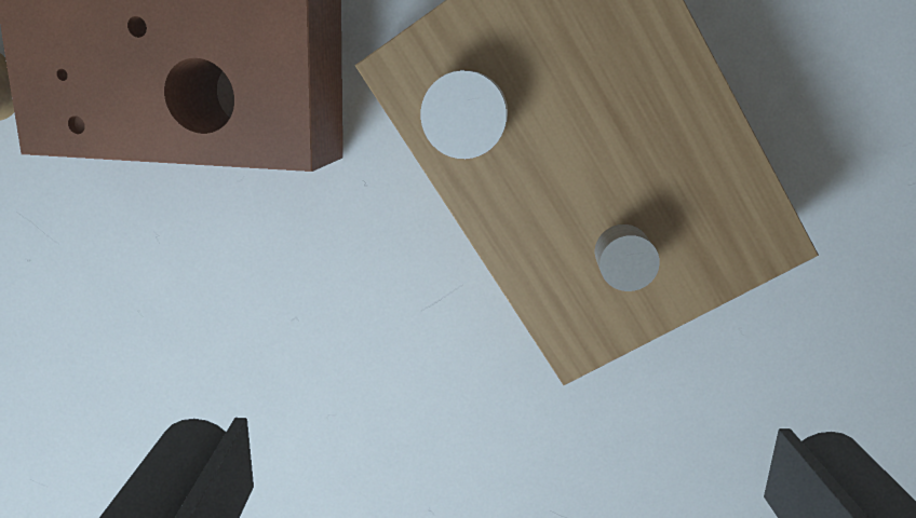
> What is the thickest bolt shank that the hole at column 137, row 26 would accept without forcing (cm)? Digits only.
0.8
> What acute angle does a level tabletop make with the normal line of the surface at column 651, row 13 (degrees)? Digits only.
90
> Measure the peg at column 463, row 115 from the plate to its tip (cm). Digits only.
1.6
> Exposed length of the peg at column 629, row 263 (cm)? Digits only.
1.8
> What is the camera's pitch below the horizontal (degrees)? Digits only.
73
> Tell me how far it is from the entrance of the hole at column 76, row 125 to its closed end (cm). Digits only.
0.4
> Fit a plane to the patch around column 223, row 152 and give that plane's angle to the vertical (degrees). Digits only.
90
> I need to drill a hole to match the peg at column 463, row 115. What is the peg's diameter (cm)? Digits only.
3.1
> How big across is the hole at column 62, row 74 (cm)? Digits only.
0.5
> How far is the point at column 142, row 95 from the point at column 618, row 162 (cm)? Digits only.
18.9
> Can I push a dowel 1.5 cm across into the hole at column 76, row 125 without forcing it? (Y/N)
N.
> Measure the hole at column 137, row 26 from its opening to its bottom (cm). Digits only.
0.8
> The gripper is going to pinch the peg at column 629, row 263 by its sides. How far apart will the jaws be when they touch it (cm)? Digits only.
2.1
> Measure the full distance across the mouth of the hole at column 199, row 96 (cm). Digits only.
2.9
